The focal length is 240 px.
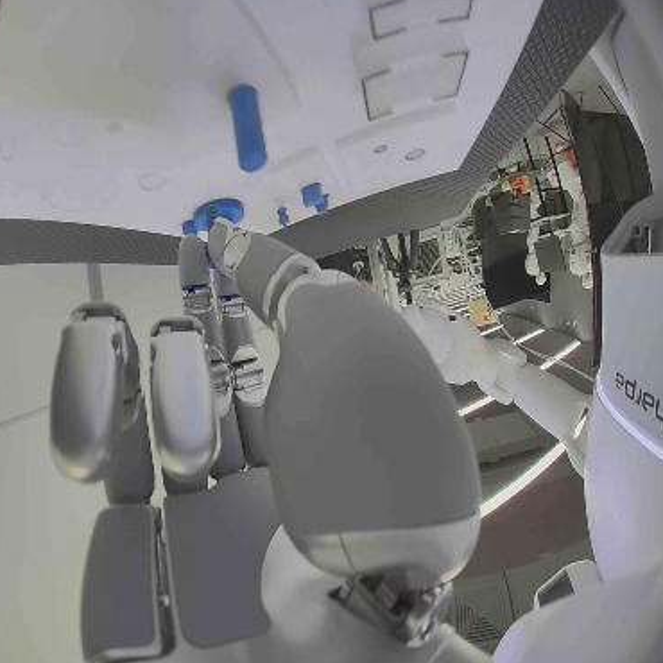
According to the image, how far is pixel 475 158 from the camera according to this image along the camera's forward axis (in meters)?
0.28

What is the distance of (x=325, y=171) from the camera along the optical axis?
0.23 meters

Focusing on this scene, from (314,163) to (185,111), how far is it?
13.3 centimetres

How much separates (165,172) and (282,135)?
96mm

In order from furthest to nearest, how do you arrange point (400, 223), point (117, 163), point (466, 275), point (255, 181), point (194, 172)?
point (466, 275), point (400, 223), point (255, 181), point (194, 172), point (117, 163)

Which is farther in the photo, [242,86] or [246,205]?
[246,205]

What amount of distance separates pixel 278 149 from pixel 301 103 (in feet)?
0.16

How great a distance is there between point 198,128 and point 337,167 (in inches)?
5.83

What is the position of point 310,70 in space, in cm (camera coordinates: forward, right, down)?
(11.0, -0.6, -12.4)

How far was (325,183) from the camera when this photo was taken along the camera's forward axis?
0.26 metres

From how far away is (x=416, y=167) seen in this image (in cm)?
27.3

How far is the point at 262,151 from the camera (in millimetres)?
106

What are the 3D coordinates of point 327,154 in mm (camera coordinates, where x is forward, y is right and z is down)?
(202, 0, -131)

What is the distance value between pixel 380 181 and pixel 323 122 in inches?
5.97

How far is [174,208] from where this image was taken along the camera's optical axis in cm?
19.6

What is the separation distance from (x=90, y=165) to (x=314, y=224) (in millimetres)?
345

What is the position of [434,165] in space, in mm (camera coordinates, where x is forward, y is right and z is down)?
(278, 143, -171)

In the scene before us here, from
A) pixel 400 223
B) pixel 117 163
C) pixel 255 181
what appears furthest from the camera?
pixel 400 223

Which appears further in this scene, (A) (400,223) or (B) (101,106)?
(A) (400,223)

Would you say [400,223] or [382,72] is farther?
[400,223]

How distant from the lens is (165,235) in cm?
24.2

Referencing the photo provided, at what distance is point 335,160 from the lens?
0.705ft

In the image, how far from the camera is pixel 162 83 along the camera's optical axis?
0.08 m
